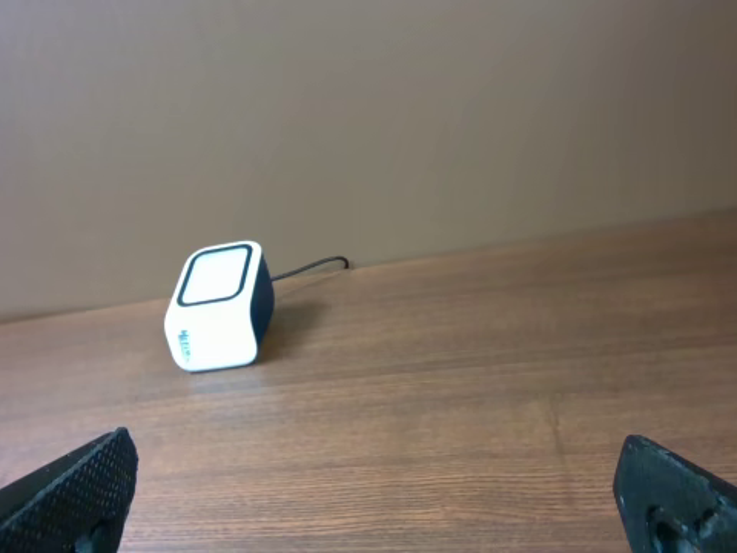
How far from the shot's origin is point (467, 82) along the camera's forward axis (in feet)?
1.742

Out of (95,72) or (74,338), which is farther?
(74,338)

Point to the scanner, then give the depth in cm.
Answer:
[217, 307], 47.7 cm

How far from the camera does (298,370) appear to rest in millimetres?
461

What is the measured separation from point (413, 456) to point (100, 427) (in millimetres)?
294

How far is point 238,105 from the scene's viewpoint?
1.860 feet

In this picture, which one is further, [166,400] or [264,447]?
[166,400]

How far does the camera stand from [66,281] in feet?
2.312

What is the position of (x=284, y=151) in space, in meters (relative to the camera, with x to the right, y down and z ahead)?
(-0.098, -0.147, 0.586)

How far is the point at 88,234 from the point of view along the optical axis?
66.6 centimetres

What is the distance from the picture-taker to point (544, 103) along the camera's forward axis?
0.533 meters

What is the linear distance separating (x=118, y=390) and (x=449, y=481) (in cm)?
35.4

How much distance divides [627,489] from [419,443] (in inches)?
10.62

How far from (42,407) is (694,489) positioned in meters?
0.581

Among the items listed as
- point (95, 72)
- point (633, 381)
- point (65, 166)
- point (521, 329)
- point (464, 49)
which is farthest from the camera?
point (65, 166)

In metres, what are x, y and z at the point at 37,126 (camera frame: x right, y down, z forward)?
(-0.400, -0.181, 0.603)

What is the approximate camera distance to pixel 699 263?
0.478 metres

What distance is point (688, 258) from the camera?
48.7 centimetres

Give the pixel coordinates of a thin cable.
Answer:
[330,258]
